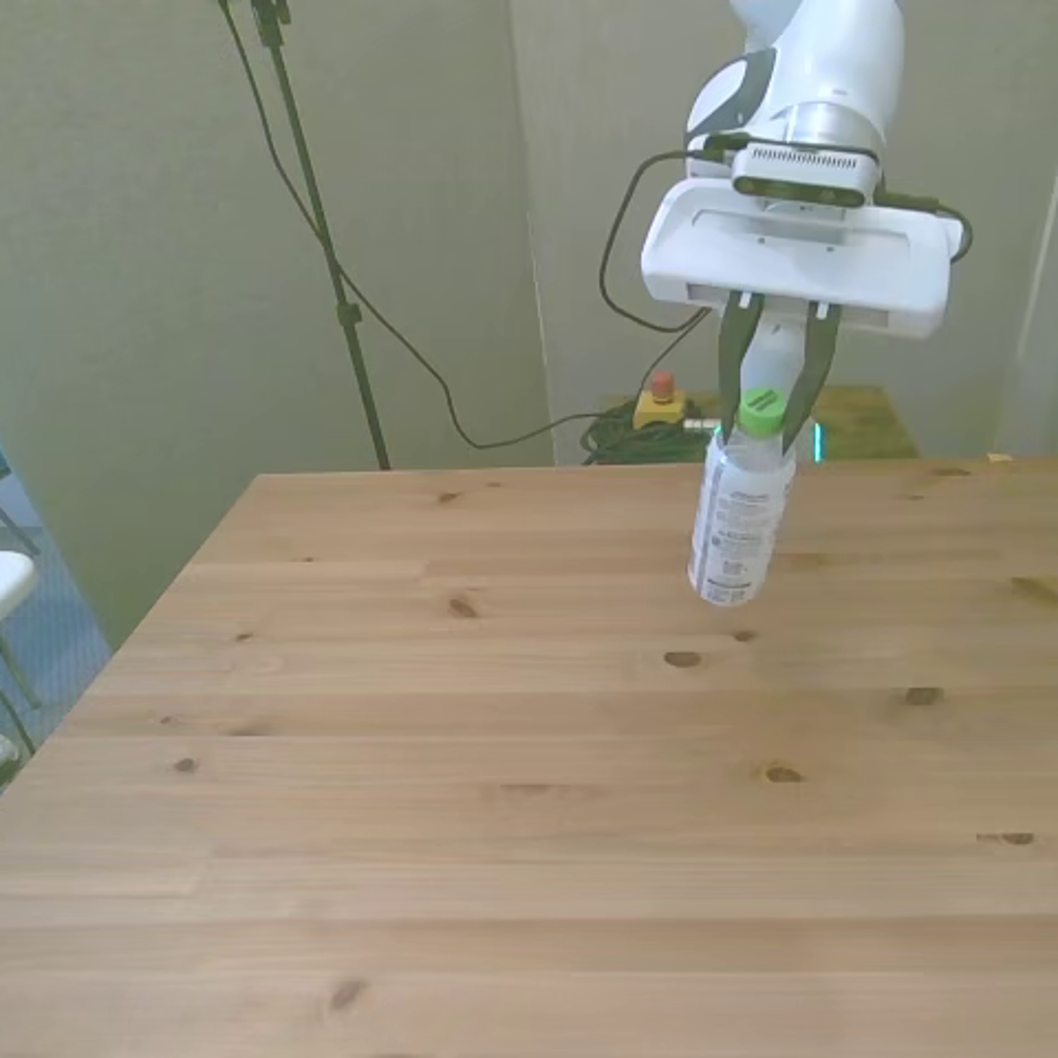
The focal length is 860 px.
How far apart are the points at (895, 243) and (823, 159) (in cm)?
7.0
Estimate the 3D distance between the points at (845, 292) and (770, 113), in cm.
14.9
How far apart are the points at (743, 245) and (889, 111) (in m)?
0.14
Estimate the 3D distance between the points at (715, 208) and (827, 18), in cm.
14.6
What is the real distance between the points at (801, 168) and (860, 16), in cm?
12.1
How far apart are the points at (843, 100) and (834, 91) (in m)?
0.009
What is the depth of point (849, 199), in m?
0.56
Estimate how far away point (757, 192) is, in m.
0.58
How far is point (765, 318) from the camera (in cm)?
58.4
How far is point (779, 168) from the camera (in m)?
0.55
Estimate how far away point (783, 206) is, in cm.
55.8
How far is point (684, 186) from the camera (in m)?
0.58
